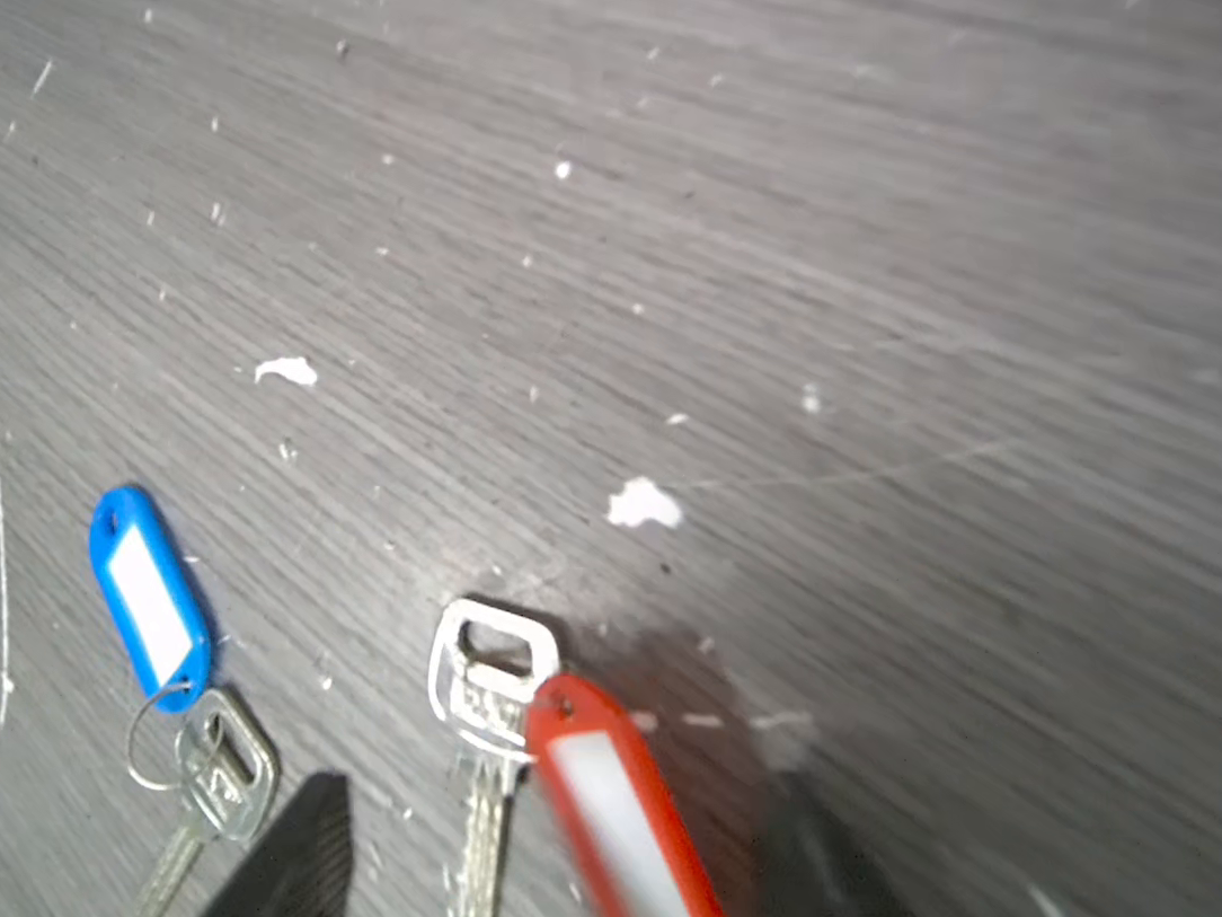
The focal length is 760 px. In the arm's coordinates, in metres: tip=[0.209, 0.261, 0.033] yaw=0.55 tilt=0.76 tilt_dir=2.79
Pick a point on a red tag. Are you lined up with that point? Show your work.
Red tag: at (636, 851)
Going straight down, the gripper lands at: (595, 770)
Error right in the picture ≈ 0.005 m
Error up in the picture ≈ -0.009 m
Picture right, in the arm's axes = (cos(yaw), sin(yaw)) = (cos(0.55), sin(0.55)) = (0.853, 0.523)
Picture up, in the arm's axes = (-sin(yaw), cos(yaw)) = (-0.523, 0.853)
Move = error right × picture right + error up × picture up = 0.005 × (0.853, 0.523) + (-0.009) × (-0.523, 0.853) = (0.009, -0.005) m
New position = tip + move = (0.209, 0.261) + (0.009, -0.005) = (0.218, 0.256) m
Length of the move = √(0.009² + (-0.005)²) = 0.010 m
Lined up (within 0.02 m)? 0.010 < 0.02, so yes
